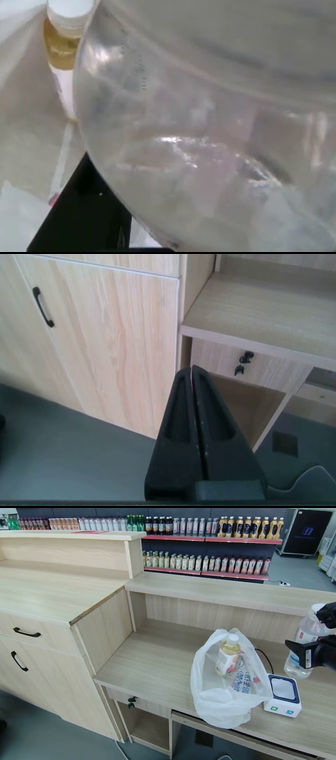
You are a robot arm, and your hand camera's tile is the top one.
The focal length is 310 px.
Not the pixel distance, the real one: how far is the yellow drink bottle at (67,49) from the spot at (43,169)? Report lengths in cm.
15.9 centimetres
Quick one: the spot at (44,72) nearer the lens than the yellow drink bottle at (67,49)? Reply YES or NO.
NO
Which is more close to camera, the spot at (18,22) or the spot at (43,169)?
the spot at (18,22)
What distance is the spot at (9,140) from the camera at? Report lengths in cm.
37.0 centimetres
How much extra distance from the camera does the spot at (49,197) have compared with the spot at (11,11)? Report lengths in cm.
5.3 centimetres
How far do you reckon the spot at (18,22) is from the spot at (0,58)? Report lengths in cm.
5.5 centimetres
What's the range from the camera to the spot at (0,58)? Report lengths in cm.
34.7 centimetres
